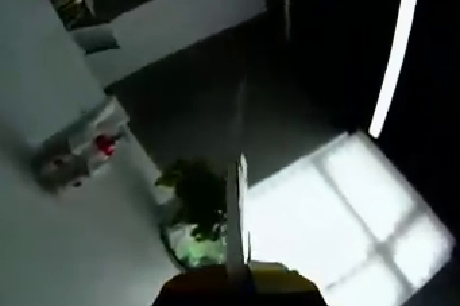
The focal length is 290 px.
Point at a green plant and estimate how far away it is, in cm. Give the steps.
Position in the image: (197, 185)
Edge pixels: (191, 159), (191, 235)
Size in the image = 235 - 159 = 76 px
True size ≈ 32.0 cm
Distance from the camera = focal length * true size / size in the image = 290 * 32.0 / 76 = 122.1 cm
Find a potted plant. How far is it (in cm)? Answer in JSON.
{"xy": [193, 223], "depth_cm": 107.7}
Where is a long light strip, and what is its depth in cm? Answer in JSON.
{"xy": [404, 26], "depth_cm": 161.0}
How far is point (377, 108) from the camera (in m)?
2.37
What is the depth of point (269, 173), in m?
2.85
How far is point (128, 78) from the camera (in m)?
3.50
